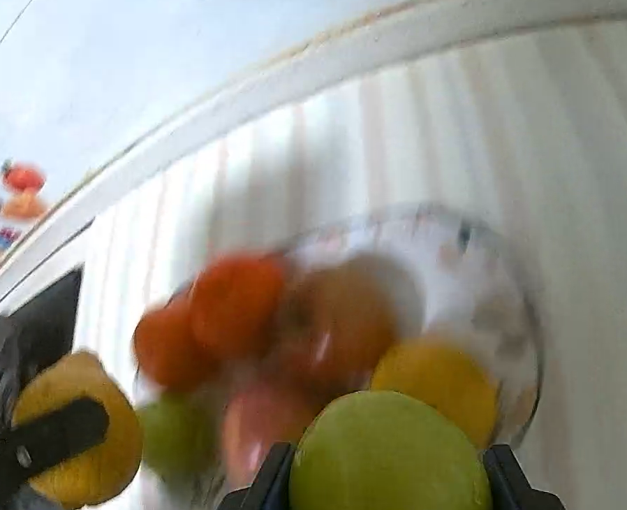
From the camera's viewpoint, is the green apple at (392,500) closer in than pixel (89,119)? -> Yes.
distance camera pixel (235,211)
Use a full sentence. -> Relative to the camera, pixel (235,211) sits at a depth of 33.9 cm.
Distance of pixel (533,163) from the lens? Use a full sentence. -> The distance between the lens and pixel (533,163) is 22.7 cm.
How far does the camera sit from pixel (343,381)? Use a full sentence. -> The photo places pixel (343,381) at a depth of 17.8 cm.
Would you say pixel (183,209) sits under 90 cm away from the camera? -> Yes.
